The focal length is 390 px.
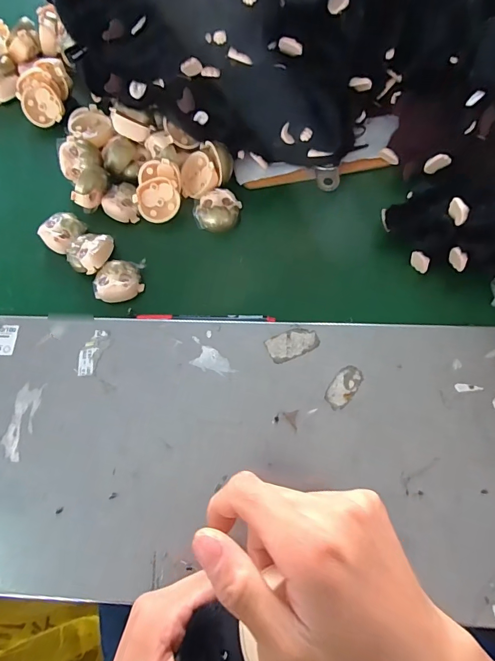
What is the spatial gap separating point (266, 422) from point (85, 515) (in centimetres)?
17.2

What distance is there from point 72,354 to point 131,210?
17.7cm

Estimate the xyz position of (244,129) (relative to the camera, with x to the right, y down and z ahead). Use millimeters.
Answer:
(-3, -232, 446)

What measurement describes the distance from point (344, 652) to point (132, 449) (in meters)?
0.231

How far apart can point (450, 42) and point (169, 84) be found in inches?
11.61

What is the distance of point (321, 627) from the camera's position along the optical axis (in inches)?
6.56

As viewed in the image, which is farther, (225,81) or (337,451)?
(225,81)

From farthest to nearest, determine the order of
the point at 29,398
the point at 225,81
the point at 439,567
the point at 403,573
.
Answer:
1. the point at 225,81
2. the point at 29,398
3. the point at 439,567
4. the point at 403,573

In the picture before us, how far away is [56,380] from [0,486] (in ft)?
0.327

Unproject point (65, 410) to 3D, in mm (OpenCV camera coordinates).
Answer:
(-168, 74, 359)

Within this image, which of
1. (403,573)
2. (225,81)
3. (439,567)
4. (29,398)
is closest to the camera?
(403,573)

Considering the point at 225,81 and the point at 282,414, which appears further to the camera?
the point at 225,81

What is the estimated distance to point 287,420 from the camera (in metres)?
0.346

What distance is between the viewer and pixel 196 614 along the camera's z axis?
217 mm

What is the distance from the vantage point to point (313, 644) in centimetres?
16.6

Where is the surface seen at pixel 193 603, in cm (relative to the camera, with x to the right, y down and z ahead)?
(-3.1, 15.6, 22.1)

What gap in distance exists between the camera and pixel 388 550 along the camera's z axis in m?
0.192

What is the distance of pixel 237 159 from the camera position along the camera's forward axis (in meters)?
0.456

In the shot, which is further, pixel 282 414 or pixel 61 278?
pixel 61 278

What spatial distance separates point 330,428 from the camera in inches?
13.49

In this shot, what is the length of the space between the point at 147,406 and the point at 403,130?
0.409m

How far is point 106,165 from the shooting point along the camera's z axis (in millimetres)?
452

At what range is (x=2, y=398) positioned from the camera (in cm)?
36.3
